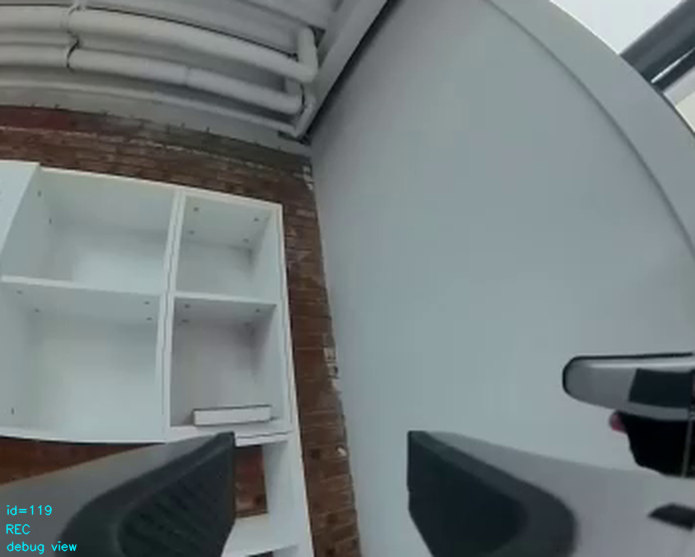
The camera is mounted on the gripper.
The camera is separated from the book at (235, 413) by 56.7 centimetres.
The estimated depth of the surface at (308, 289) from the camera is 120.0 centimetres.
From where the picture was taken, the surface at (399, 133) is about 96.1 centimetres away.
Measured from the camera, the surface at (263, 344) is 81.8 centimetres away.
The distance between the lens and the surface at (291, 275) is 118.4 centimetres.
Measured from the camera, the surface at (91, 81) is 86.2 centimetres away.
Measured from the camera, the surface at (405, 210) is 90.4 centimetres away.
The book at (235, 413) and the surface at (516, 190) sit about 77.4 centimetres from each other.
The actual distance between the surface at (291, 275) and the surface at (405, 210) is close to 53.2 centimetres.
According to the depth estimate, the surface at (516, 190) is 60.5 centimetres from the camera.
